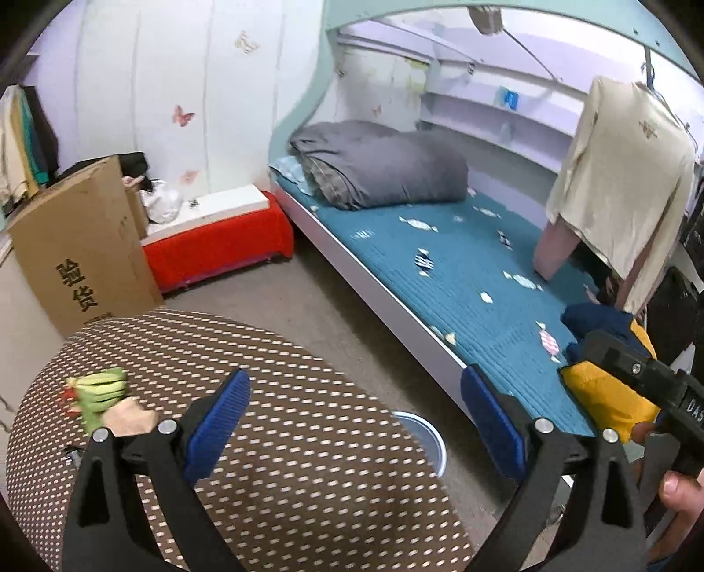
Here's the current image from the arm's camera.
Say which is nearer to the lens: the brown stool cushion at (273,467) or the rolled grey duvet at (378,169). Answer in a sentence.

Of the brown stool cushion at (273,467) and the rolled grey duvet at (378,169), the camera is closer to the brown stool cushion.

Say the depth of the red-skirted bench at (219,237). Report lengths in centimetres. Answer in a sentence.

Looking through the camera, the red-skirted bench at (219,237) is about 117.3 cm away.

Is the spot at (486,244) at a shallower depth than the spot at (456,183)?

Yes

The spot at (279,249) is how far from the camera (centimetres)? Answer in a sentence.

The camera sees the spot at (279,249) at a depth of 142.8 cm.

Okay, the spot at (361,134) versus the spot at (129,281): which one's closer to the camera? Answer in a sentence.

For the spot at (361,134) versus the spot at (129,281), closer to the camera is the spot at (129,281).

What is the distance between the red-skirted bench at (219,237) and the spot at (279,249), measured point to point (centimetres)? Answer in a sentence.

The 3D distance between the red-skirted bench at (219,237) and the spot at (279,249) comes to 35.0 cm.

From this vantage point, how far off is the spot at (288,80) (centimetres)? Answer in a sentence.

The range from the camera to the spot at (288,80) is 112.6 cm.

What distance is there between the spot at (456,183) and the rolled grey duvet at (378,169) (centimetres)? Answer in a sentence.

distance from the spot at (456,183) to the rolled grey duvet at (378,169) is roughly 49.6 cm

